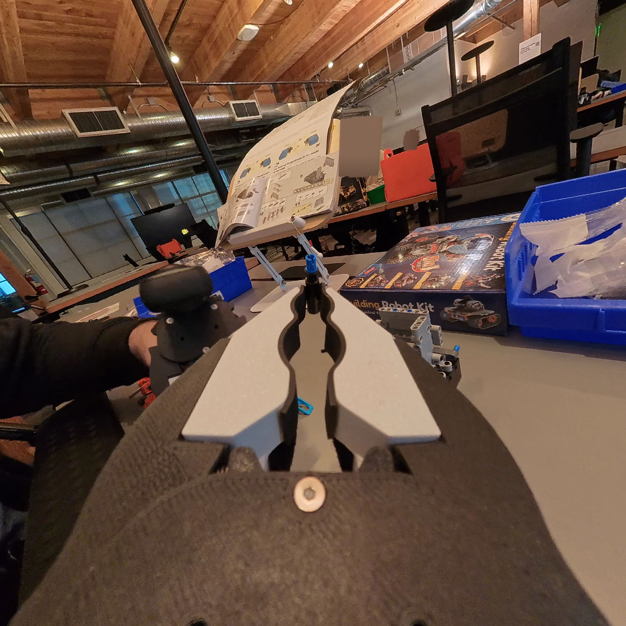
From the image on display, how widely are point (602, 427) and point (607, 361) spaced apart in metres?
0.08

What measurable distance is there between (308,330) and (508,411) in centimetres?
30.5

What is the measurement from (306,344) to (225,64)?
6077mm

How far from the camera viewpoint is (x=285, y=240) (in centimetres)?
276.4

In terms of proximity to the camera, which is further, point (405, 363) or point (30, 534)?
point (30, 534)

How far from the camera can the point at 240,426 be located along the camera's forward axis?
0.07m

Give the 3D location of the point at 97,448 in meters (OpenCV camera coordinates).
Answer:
(-0.271, 0.170, 0.330)

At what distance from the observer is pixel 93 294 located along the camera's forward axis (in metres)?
1.68

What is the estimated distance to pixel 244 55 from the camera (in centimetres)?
479.4

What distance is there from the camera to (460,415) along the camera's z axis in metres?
0.07

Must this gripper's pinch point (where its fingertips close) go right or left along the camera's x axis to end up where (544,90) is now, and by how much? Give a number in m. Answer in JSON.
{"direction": "right", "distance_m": 0.747}

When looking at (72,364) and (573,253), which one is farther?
(72,364)

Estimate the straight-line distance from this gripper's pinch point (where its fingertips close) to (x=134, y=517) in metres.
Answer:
0.12

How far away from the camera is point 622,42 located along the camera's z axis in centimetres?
443.0

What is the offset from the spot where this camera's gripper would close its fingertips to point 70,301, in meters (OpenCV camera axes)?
(-1.497, -0.055, 1.469)

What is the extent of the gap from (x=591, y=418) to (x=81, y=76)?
6.13 metres

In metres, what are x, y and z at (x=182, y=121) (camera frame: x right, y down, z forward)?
(-2.272, -3.338, 4.569)

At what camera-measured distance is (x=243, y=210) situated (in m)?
0.56

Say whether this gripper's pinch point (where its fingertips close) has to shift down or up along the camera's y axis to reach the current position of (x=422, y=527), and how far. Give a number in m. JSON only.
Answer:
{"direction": "down", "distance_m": 0.052}

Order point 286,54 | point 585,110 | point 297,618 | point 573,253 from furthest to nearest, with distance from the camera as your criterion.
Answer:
point 286,54, point 585,110, point 573,253, point 297,618

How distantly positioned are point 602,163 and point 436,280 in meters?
3.98

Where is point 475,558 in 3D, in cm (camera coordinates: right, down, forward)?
(2.6, 3.9, 4.2)

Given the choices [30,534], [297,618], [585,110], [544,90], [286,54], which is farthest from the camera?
[286,54]

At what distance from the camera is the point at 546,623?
0.120ft

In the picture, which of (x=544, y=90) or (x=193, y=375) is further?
(x=544, y=90)

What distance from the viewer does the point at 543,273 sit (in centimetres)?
32.7

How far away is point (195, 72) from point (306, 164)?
5.84 metres
